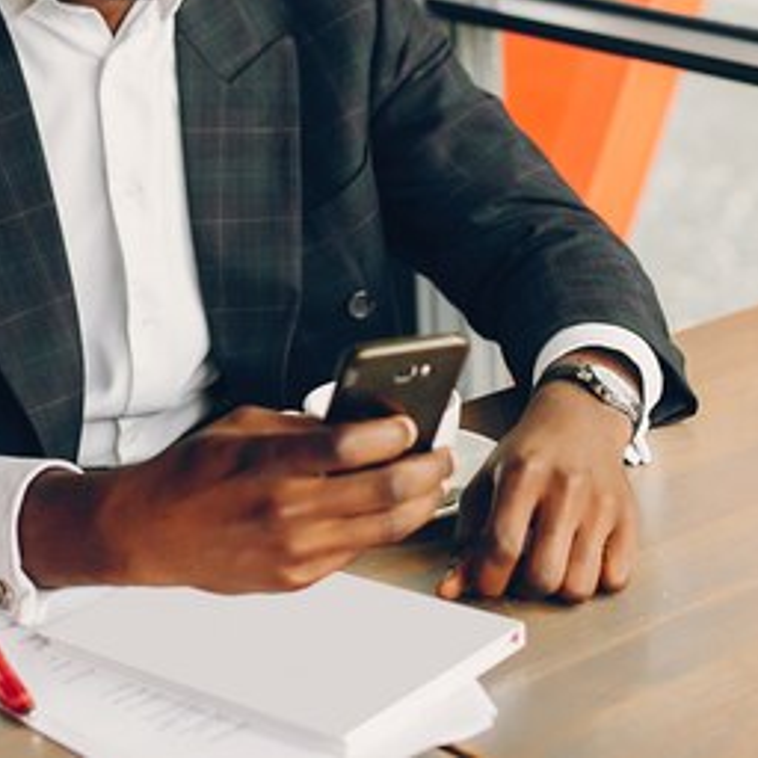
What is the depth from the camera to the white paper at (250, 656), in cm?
134.0
